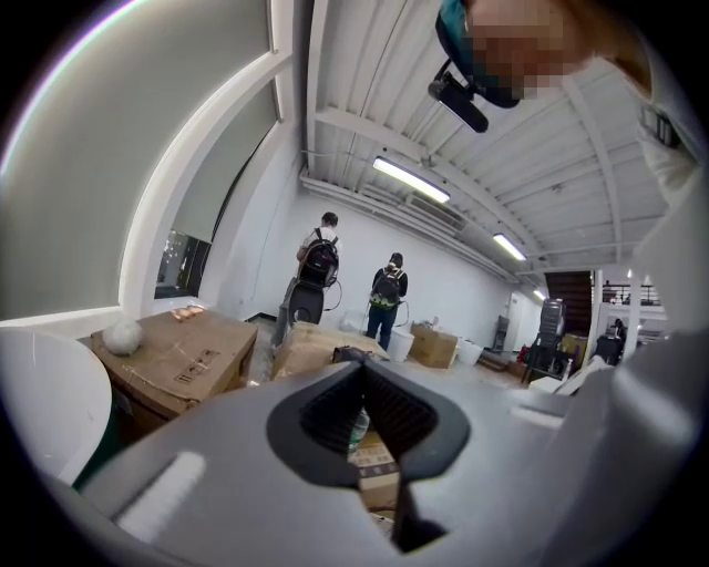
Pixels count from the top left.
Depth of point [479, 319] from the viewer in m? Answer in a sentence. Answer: I'd estimate 3.54 m.
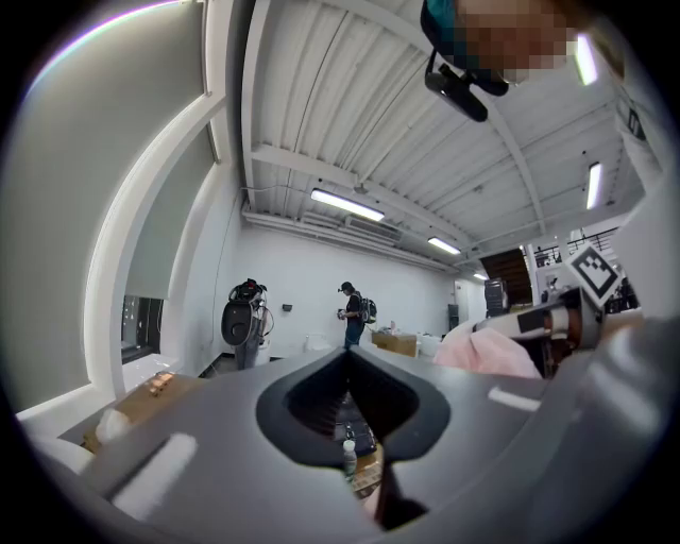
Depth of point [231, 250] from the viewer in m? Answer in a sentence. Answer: I'd estimate 2.18 m.
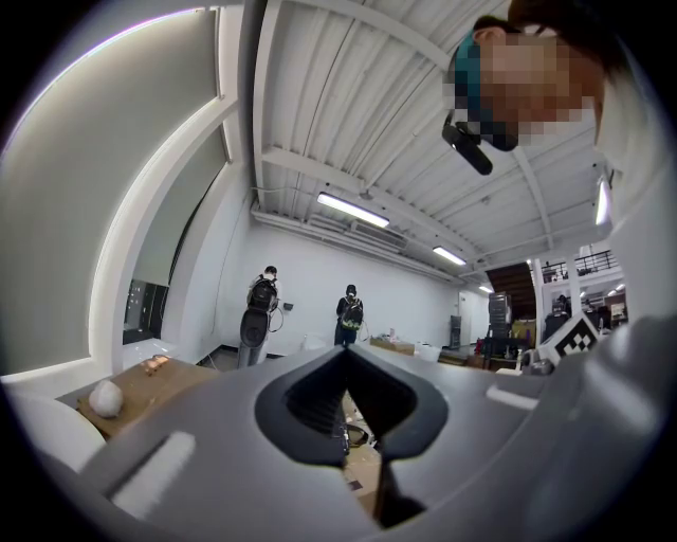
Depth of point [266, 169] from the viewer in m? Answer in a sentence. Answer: I'd estimate 1.88 m.
